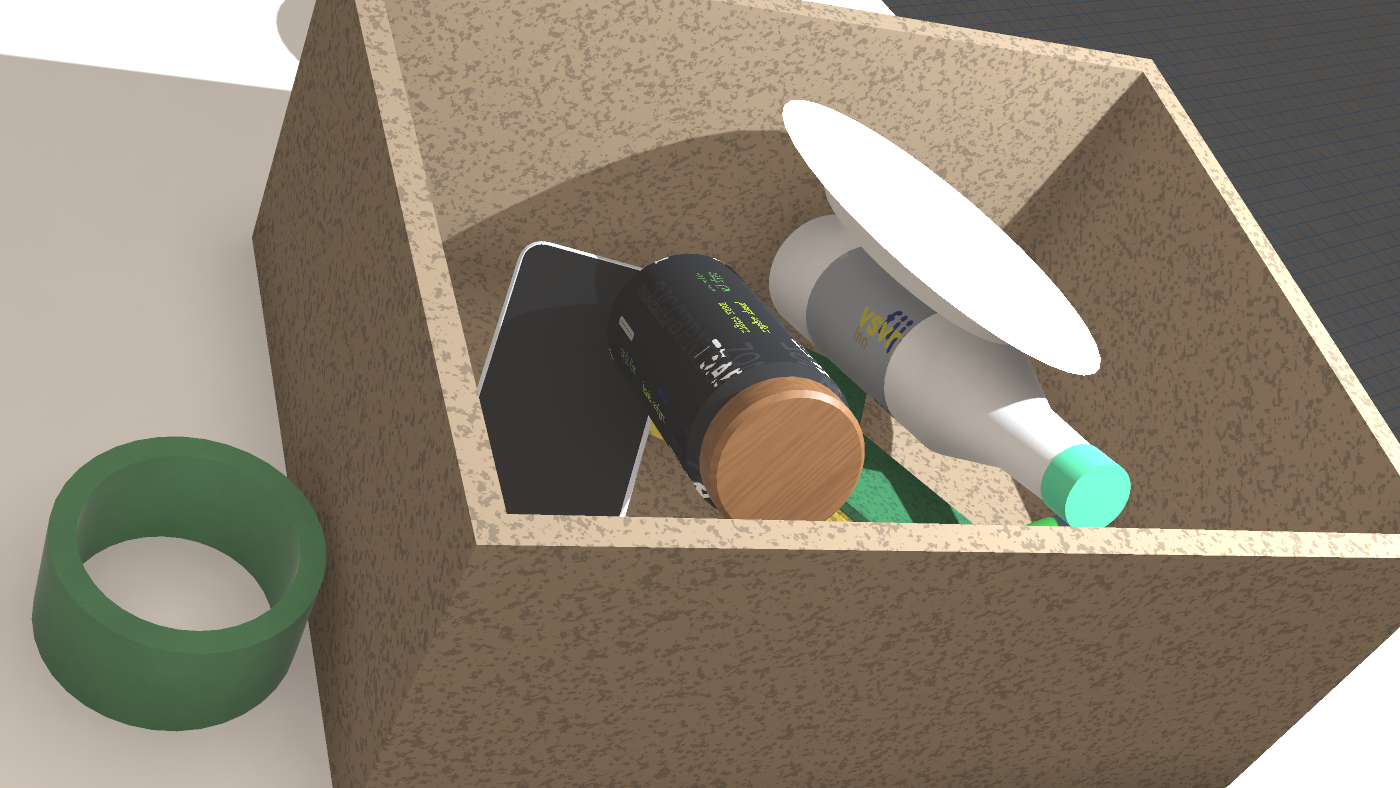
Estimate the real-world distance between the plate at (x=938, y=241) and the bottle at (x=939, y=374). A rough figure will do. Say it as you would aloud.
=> seventy-three millimetres
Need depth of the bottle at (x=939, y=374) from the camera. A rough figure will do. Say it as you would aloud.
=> seven hundred forty-three millimetres
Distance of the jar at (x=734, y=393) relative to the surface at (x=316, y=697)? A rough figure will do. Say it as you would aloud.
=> one hundred ninety-four millimetres
